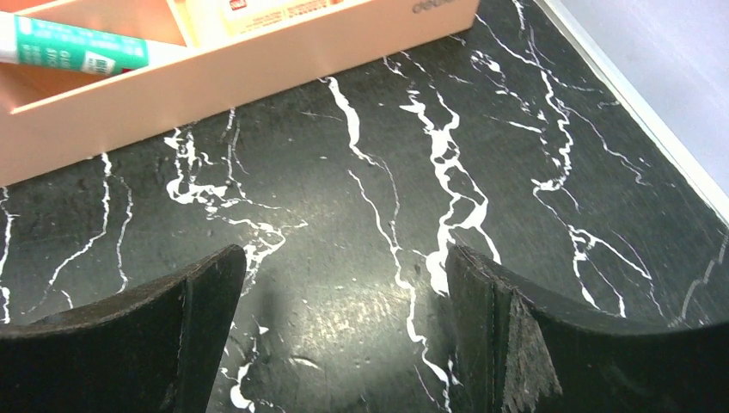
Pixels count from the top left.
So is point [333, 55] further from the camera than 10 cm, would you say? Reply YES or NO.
YES
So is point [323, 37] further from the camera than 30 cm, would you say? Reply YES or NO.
NO
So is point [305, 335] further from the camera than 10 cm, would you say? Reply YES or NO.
YES
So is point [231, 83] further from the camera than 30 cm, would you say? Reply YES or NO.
NO
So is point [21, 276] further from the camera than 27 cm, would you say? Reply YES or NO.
NO
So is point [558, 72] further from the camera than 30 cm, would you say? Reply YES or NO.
NO
